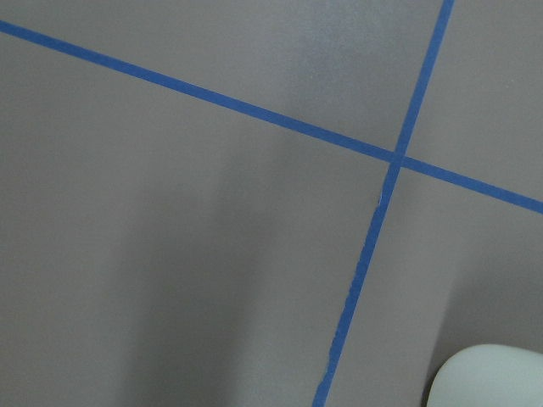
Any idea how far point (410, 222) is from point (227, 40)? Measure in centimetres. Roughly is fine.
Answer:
Around 23 cm, point to point.
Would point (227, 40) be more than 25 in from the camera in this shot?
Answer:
nope
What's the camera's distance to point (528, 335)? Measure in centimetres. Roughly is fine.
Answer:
Depth: 34 cm.
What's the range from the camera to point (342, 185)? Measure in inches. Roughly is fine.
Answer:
Estimated at 14 in.
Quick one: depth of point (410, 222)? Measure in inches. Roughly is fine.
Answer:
Looks like 14 in.
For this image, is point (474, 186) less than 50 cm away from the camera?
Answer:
yep
